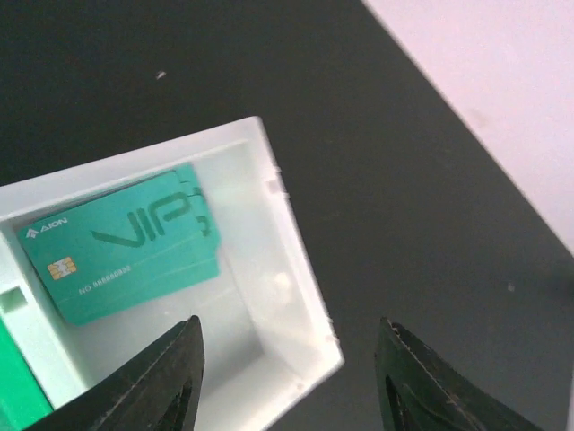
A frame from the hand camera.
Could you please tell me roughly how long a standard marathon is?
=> About 42.2 kilometres
What's the distance to the spot at 498,46 from the camera position?
=> 32.2 cm
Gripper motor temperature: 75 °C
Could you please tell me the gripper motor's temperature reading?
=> The gripper motor temperature is 75 °C.
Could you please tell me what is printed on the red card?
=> The card is actually green, and it has "VIP" printed on it in large letters.
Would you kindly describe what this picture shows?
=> A robot gripper's two dark fingers are above a white bin with a green card inside, resting on a dark surface.
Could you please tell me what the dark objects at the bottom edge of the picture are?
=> The gripper's fingers
Need the closer of the spot at 340,328 and the spot at 7,147 to the camera.
=> the spot at 7,147
Tell me the distance from the camera to the white bin at 287,260.
=> 18.2 cm
Which is nearer to the camera, would you say: the spot at 52,379 or the spot at 560,109?
=> the spot at 52,379
